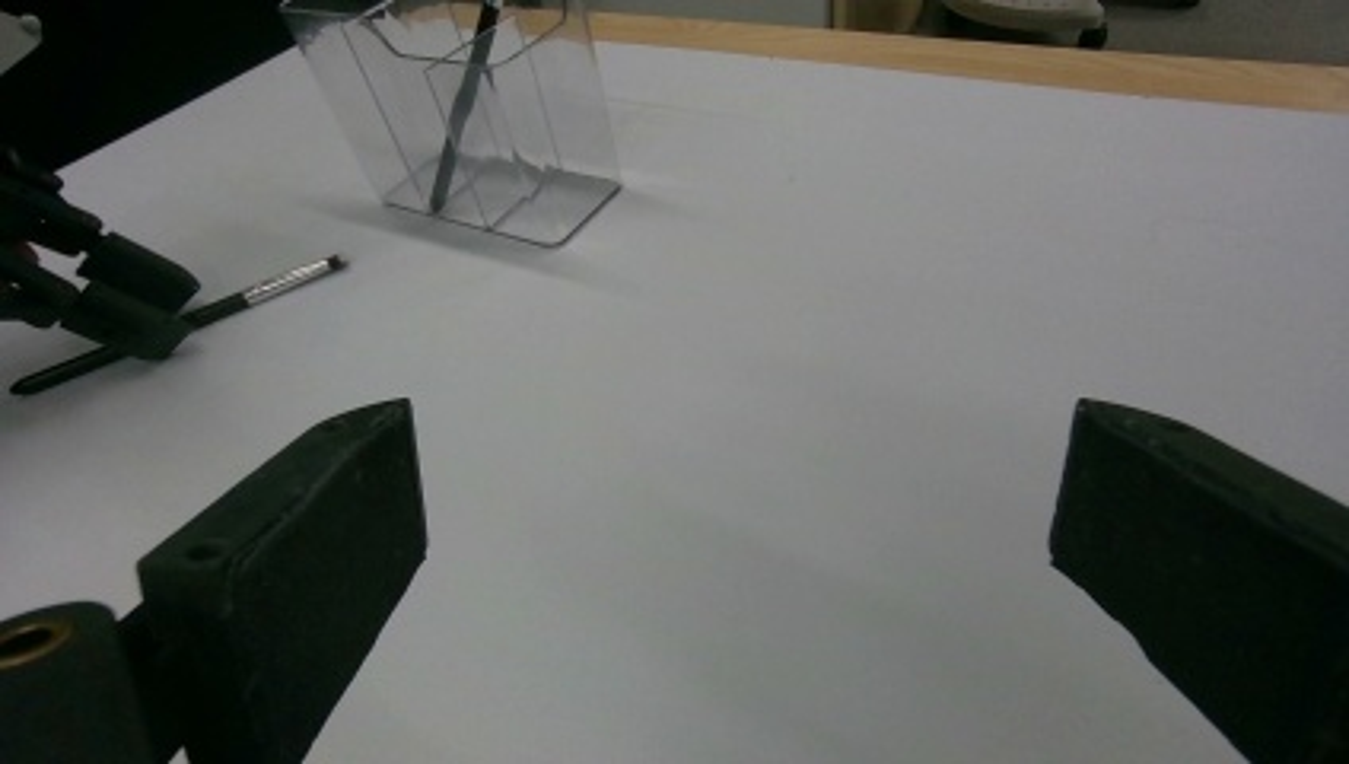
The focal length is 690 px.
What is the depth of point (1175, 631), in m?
0.07
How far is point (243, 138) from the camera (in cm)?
46.0
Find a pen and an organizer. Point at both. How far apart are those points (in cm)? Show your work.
Pen: at (278, 284), depth ~ 32.8 cm
Organizer: at (469, 113), depth ~ 28.0 cm
Offset across the image ~ 12.3 cm
Depth offset = 32.8 - 28.0 = 4.8 cm
Straight-line distance = sqrt(offset across the image**2 + depth offset**2) = sqrt(12.3**2 + 4.8**2) = 13.2 cm
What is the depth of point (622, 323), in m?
0.28
